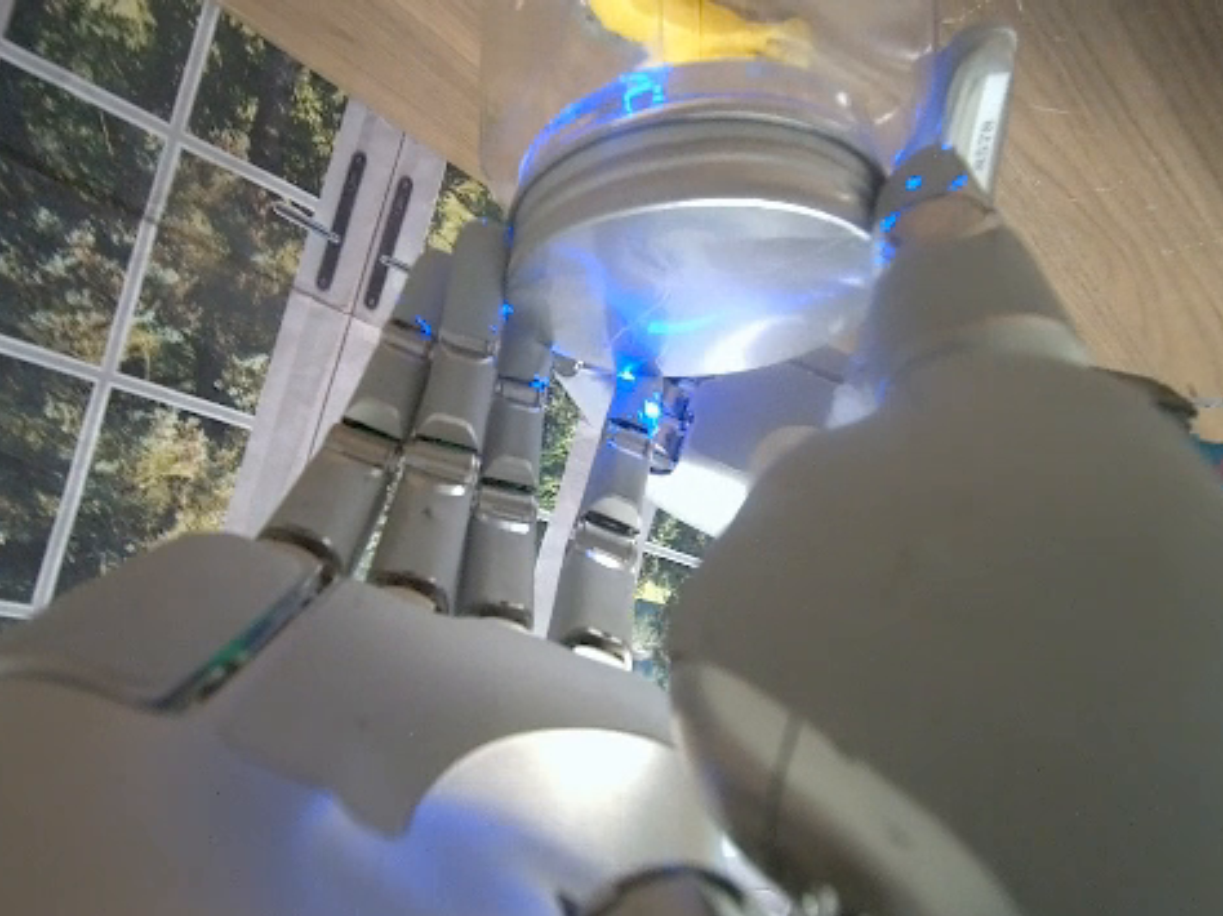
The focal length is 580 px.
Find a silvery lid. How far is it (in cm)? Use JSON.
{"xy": [690, 233], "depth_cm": 10.8}
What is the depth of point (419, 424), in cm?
11.5
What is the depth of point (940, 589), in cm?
5.2
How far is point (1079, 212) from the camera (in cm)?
31.6
